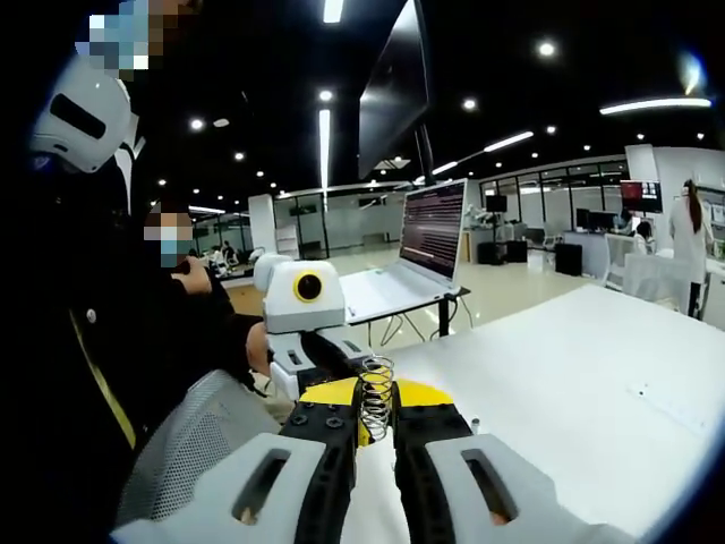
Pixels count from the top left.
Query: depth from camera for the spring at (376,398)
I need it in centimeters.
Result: About 11.0cm.
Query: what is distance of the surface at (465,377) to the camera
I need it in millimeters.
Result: About 427mm.
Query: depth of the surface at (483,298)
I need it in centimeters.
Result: About 297.9cm.
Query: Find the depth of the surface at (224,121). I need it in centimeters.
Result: About 214.0cm.
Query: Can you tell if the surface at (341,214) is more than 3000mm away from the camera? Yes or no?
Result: Yes.
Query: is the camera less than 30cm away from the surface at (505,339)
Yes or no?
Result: No.
